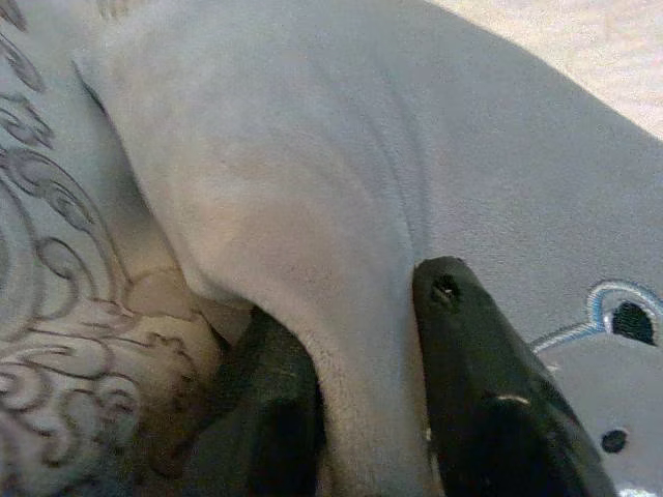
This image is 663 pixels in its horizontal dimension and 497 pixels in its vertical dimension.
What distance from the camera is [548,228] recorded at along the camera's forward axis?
0.370ft

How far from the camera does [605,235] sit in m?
0.113

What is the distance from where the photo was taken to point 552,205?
0.383 ft

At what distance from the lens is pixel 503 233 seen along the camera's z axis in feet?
0.367

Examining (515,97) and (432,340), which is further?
(515,97)

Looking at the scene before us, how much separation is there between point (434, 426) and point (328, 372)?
0.070ft

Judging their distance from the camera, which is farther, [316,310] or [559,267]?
[559,267]

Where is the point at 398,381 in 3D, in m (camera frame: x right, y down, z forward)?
(0.010, 0.022, 0.070)

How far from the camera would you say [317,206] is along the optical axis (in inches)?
3.21

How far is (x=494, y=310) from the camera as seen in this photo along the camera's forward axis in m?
0.076

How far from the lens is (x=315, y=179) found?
87mm

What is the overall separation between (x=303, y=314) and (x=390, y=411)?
0.067ft

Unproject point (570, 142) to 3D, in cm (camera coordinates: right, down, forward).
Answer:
(7.1, -3.3, 12.9)

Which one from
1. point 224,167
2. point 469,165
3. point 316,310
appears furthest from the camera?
point 469,165

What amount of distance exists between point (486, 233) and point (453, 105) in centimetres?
4.4

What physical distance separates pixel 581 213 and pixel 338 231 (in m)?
0.077

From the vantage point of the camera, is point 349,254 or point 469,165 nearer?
point 349,254

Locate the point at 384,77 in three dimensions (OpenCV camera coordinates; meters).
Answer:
(0.014, -0.053, 0.128)

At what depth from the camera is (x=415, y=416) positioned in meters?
0.070

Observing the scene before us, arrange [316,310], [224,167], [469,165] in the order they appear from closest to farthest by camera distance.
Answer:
[316,310] → [224,167] → [469,165]

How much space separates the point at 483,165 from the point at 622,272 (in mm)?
45

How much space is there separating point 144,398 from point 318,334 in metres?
0.047

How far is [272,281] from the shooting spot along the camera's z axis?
69 mm
